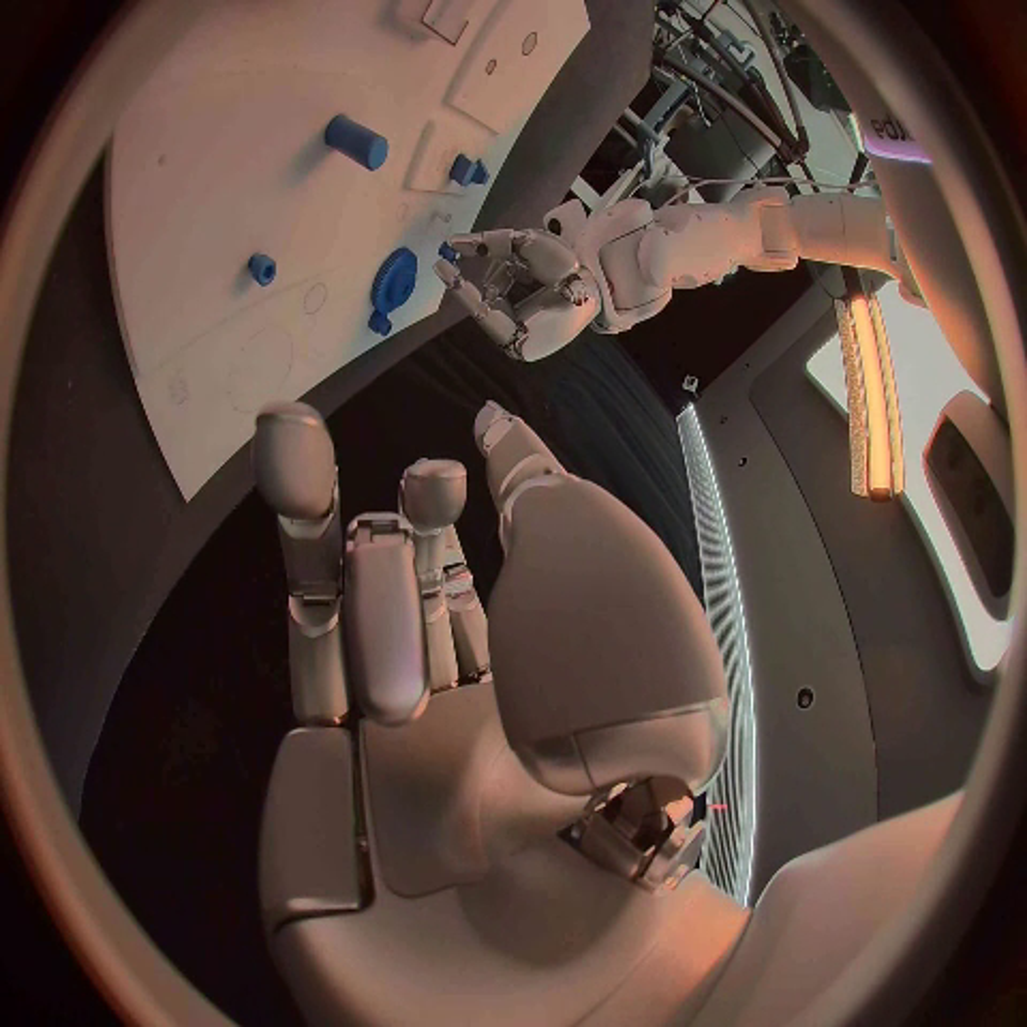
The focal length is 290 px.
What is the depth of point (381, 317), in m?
0.267
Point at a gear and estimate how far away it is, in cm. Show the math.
Position in the image: (392, 281)
Edges: (371, 328), (410, 251)
Apparent span = sqrt((410 - 371)**2 + (328 - 251)**2) = 86 px
Real span ~ 7.7 cm
Depth = focal length * real span / apparent span = 290 * 7.7 / 86 = 26.0 cm
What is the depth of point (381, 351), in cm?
36.6
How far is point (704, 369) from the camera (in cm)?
259.2
